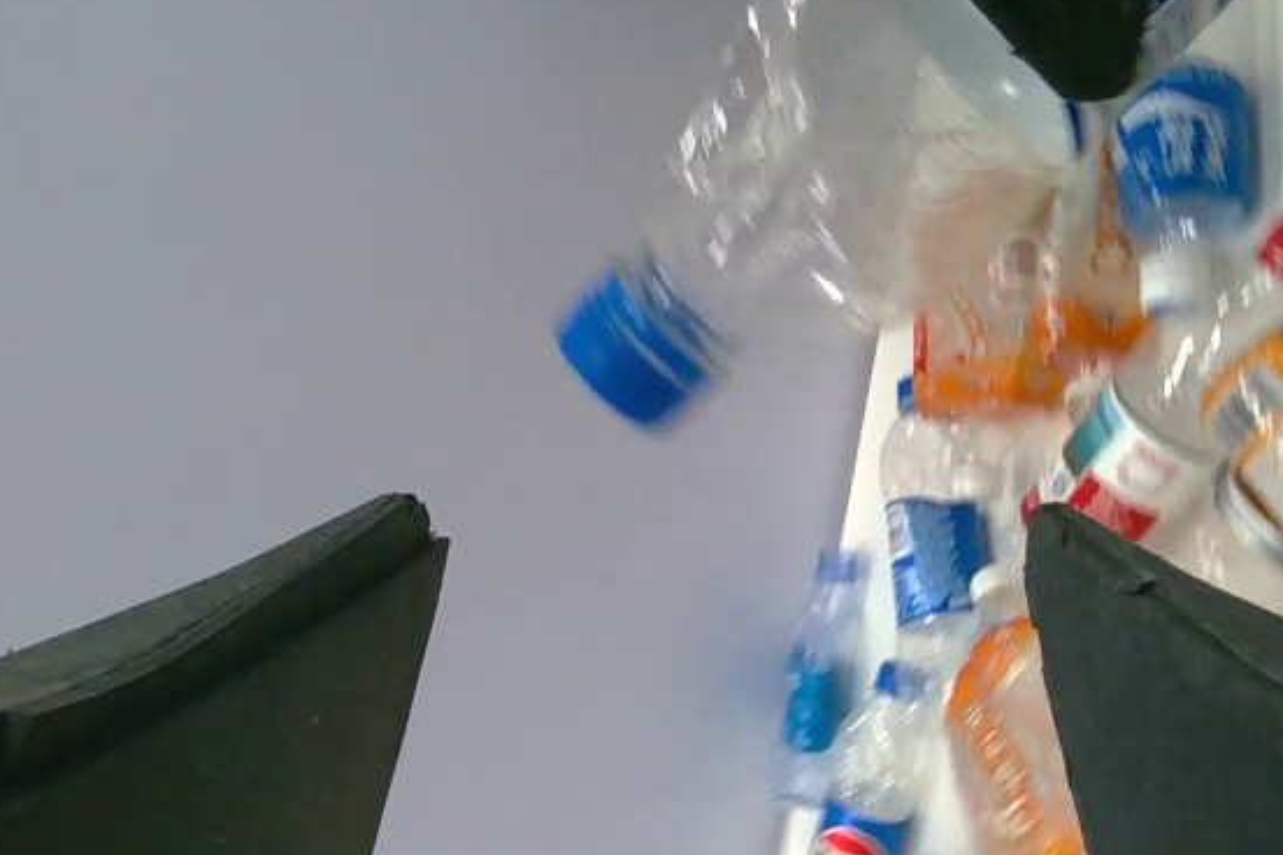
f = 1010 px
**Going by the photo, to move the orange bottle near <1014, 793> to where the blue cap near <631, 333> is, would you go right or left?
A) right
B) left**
B

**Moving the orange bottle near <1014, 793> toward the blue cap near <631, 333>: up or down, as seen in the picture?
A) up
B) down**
A

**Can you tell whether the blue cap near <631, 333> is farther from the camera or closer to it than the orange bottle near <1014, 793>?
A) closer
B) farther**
A

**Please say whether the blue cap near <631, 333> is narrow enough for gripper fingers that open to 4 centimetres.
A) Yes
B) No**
A

